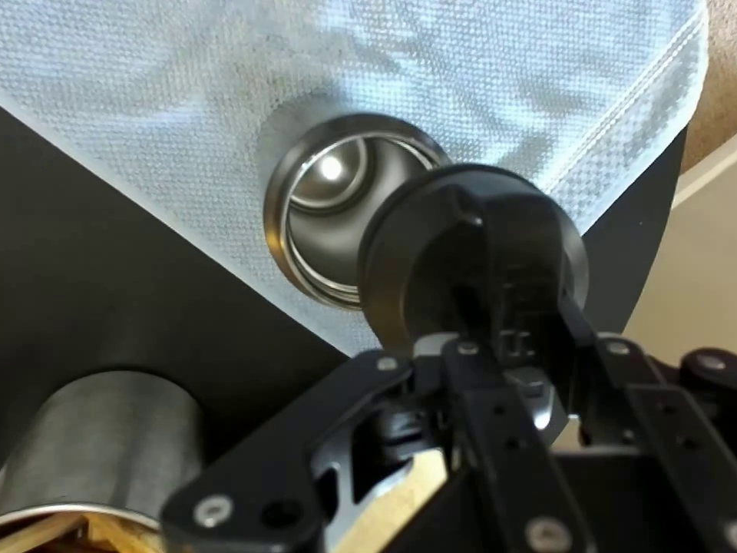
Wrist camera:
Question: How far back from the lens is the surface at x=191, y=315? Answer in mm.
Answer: 441 mm

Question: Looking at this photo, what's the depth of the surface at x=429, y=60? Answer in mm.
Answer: 405 mm

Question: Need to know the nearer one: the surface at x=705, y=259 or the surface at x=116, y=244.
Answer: the surface at x=116, y=244

